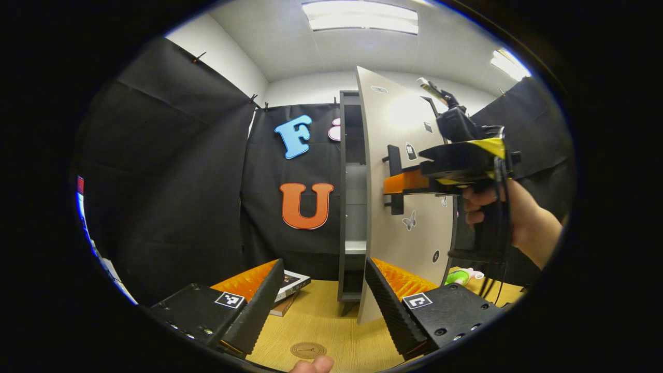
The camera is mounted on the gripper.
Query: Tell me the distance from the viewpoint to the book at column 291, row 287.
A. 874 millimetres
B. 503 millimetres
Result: B
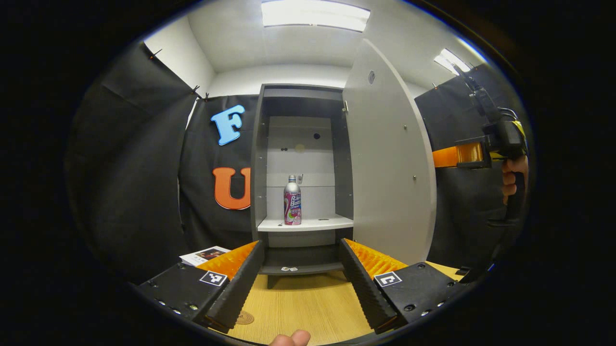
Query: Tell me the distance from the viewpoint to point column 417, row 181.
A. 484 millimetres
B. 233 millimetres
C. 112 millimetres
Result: B
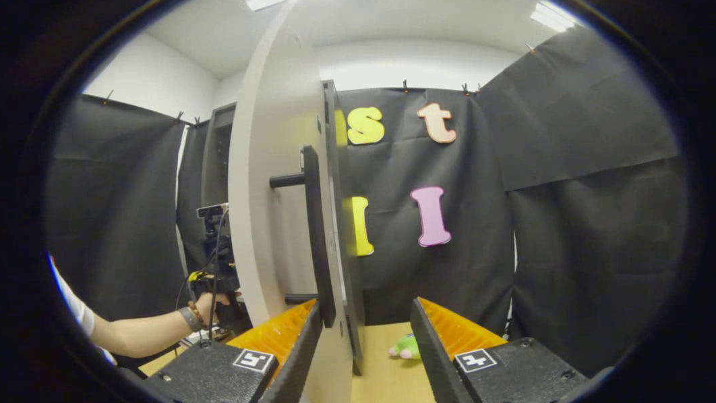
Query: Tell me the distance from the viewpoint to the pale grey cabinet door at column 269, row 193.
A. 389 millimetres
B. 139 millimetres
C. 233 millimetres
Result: B
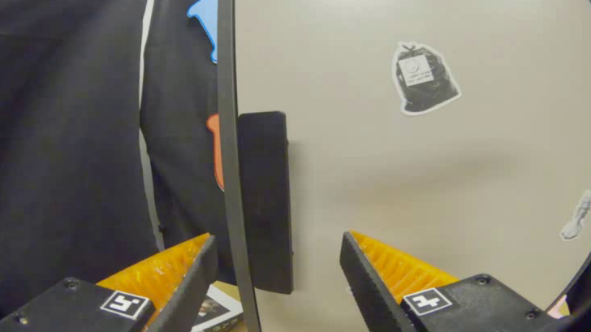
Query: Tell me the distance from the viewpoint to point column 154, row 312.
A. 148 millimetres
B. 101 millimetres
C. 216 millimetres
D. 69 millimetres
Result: D
